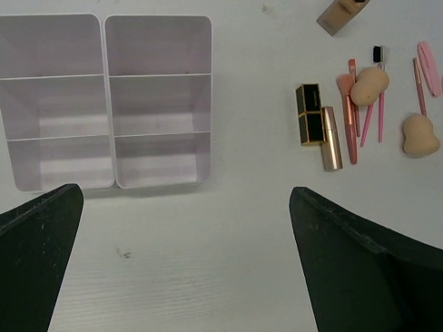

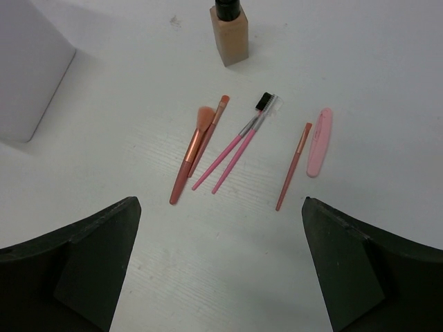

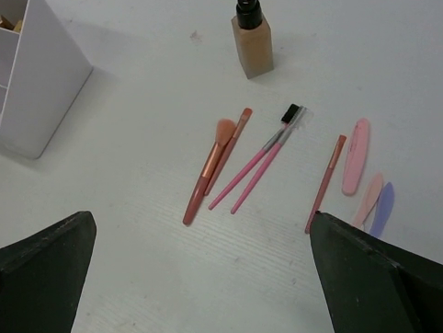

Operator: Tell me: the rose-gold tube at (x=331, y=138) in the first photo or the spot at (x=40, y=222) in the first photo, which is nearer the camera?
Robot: Closer: the spot at (x=40, y=222) in the first photo
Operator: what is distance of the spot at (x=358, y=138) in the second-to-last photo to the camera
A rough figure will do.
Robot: Maybe 0.29 meters.
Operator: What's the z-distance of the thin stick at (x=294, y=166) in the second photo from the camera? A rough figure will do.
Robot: The depth is 0.29 meters.
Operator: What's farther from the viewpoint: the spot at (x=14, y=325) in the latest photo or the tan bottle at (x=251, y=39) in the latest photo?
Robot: the tan bottle at (x=251, y=39) in the latest photo
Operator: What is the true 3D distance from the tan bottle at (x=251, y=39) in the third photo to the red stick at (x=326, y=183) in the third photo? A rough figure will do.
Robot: My estimate is 0.16 meters.
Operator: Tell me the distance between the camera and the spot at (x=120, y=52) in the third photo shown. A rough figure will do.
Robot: Somewhere near 0.45 meters.
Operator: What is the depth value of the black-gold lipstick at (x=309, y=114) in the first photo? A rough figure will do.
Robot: It's roughly 0.44 meters from the lens.
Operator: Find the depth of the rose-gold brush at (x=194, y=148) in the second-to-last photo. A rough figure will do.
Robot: Roughly 0.30 meters.
